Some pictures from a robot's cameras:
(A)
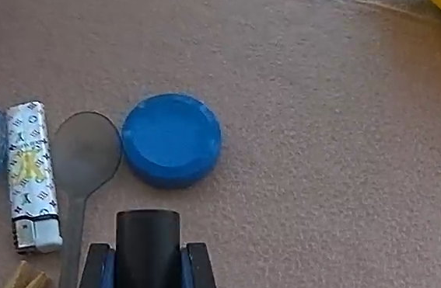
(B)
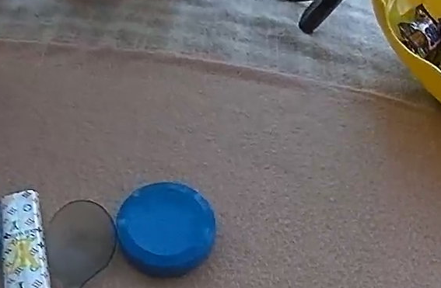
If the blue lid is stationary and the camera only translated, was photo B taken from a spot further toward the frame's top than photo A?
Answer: yes
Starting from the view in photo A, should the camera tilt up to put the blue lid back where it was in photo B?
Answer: yes
